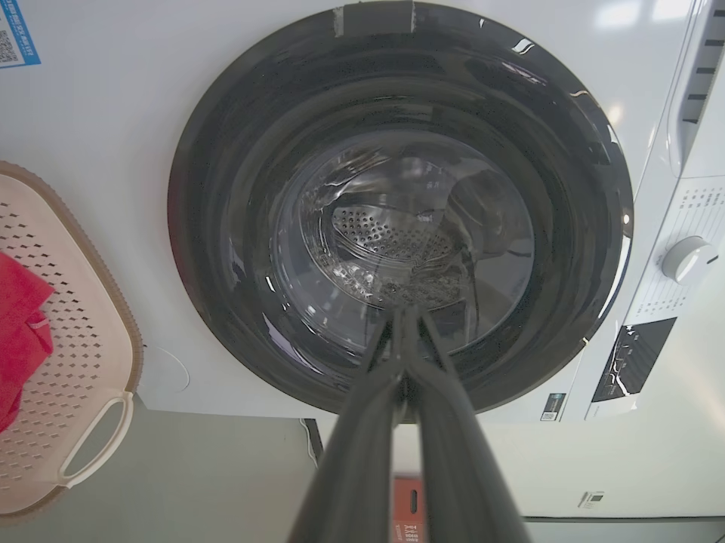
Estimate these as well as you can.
the point at (613,354) camera distance:
52.0 cm
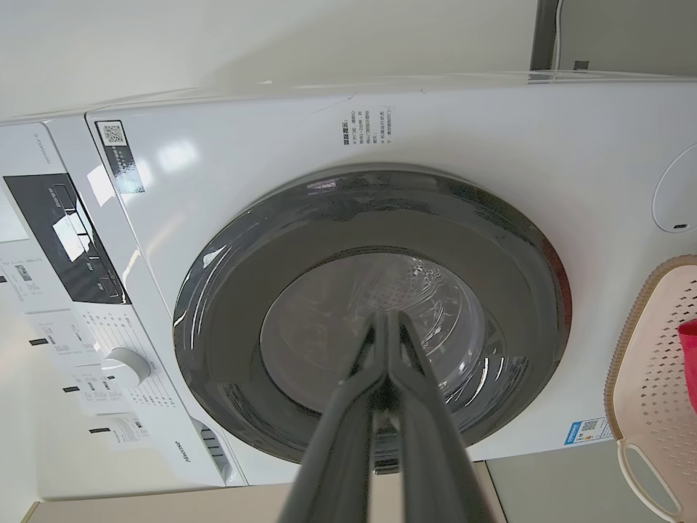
the point at (565,328) camera distance:
44.0 cm
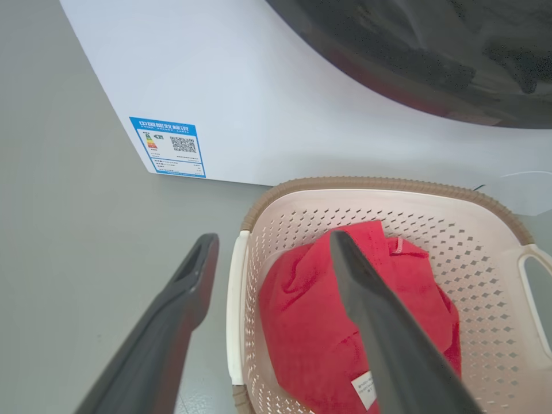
the point at (184,25) camera distance:
23.0 cm
